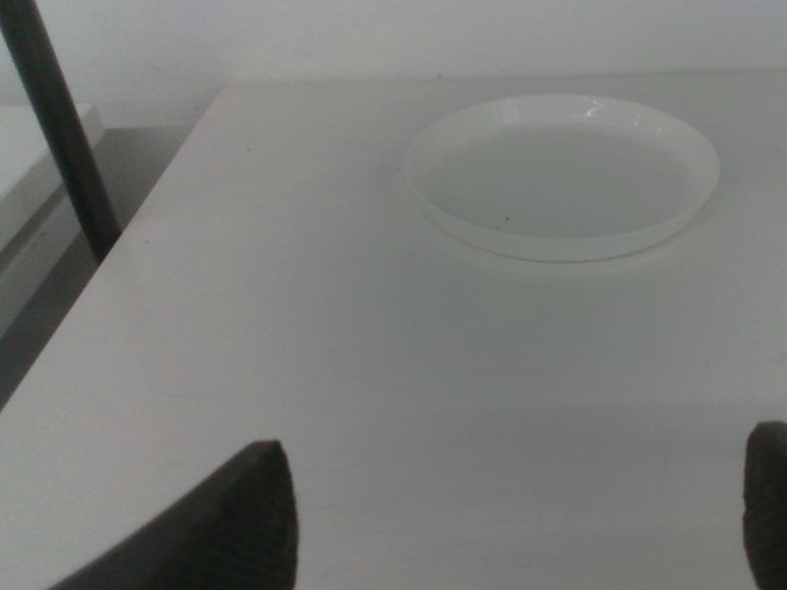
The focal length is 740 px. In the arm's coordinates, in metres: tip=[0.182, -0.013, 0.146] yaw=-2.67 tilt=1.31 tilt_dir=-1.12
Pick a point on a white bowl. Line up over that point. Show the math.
White bowl: pixel (561, 172)
Spot straight below the gripper: below the picture
Gap right in the picture ≈ 0.041 m
Gap up in the picture ≈ 0.344 m
Picture right, in the arm's axes = (cos(yaw), sin(yaw)) = (cos(-2.67), sin(-2.67)) = (-0.891, -0.454)
Picture up, in the arm's axes = (-sin(yaw), cos(yaw)) = (0.454, -0.891)
Move = gap right × picture right + gap up × picture up = 0.041 × (-0.891, -0.454) + 0.344 × (0.454, -0.891) = (0.120, -0.325) m
Target = tip + move = (0.182, -0.013) + (0.120, -0.325) = (0.302, -0.338) m
Distance to move = √(0.120² + (-0.325)²) = 0.346 m
Already lined up (within 0.02 m)? 0.346 ≥ 0.02, so no
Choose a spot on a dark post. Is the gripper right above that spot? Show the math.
Dark post: pixel (51, 122)
Spot straight below the gripper: below the picture
Gap right in the picture ≈ -0.227 m
Gap up in the picture ≈ 0.282 m
Picture right, in the arm's axes = (cos(yaw), sin(yaw)) = (cos(-2.67), sin(-2.67)) = (-0.891, -0.454)
Picture up, in the arm's axes = (-sin(yaw), cos(yaw)) = (0.454, -0.891)
Move = gap right × picture right + gap up × picture up = -0.227 × (-0.891, -0.454) + 0.282 × (0.454, -0.891) = (0.330, -0.148) m
Target = tip + move = (0.182, -0.013) + (0.330, -0.148) = (0.512, -0.161) m
Distance to move = √(0.330² + (-0.148)²) = 0.362 m
Lined up (within 0.02 m)? 0.362 ≥ 0.02, so no
